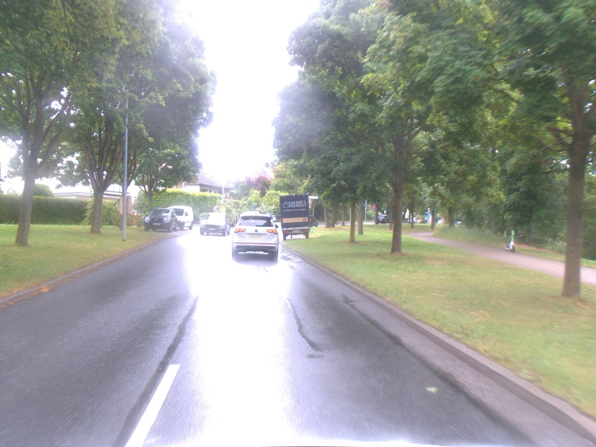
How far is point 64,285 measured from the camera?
521 inches

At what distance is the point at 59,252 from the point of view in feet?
64.2

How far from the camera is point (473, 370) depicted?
20.7ft

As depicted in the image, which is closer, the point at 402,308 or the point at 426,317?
the point at 426,317

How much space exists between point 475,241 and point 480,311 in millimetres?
30695

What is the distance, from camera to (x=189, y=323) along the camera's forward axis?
8880mm

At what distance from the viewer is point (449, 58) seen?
28.8 feet

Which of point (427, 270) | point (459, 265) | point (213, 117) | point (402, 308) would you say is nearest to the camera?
point (402, 308)

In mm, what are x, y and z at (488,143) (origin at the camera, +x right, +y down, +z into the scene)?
(6584, -2630, 20717)

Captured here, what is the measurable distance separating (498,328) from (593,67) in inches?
159

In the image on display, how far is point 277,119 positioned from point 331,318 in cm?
1345

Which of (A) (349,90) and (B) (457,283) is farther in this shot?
(A) (349,90)

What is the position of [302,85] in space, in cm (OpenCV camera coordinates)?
(16, -486, 2220)

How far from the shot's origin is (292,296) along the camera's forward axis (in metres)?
12.3

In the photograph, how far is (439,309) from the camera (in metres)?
9.22

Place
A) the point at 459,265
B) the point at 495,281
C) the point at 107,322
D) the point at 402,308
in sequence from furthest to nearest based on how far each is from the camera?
the point at 459,265, the point at 495,281, the point at 402,308, the point at 107,322

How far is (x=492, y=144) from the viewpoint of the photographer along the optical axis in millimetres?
21589

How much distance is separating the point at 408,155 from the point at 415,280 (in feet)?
24.6

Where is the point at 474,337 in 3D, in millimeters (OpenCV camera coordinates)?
(2140, 1319, 7277)

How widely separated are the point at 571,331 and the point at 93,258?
14.7 m

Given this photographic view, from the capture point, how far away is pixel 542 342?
6.74 metres

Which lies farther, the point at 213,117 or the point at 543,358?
the point at 213,117

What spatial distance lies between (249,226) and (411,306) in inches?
517
